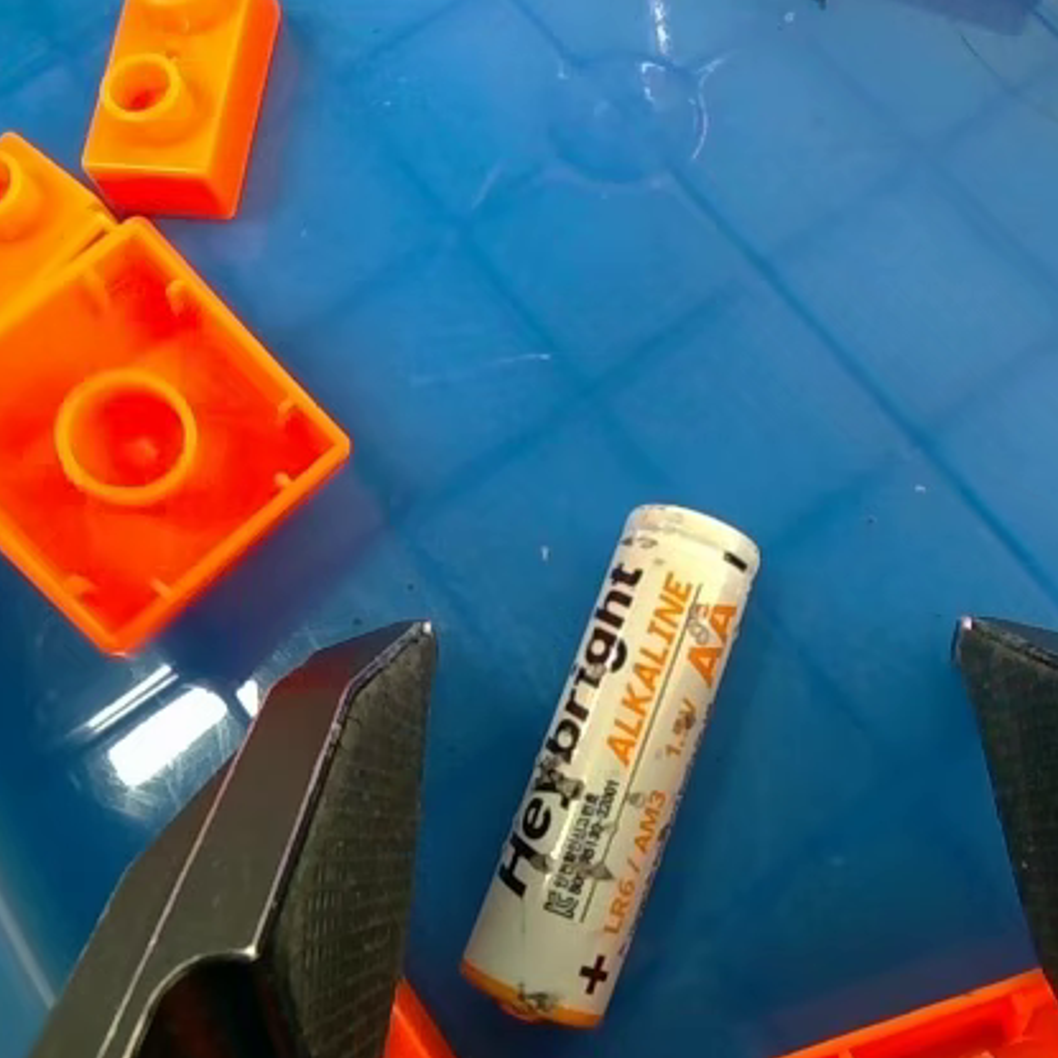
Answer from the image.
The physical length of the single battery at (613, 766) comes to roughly 5.4 centimeters.
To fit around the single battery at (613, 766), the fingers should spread 1.5 centimeters.
